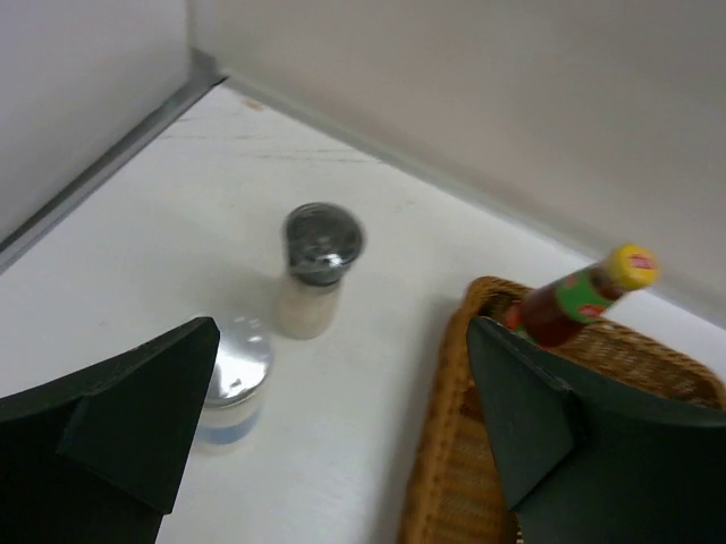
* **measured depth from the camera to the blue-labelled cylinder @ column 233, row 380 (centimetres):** 24.8
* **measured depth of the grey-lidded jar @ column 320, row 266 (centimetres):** 32.2
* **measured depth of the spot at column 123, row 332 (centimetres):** 39.1
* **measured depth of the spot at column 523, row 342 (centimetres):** 11.5
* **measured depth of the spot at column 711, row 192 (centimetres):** 48.0
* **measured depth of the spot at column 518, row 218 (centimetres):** 60.3
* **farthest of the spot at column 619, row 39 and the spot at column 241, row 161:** spot at column 241, row 161
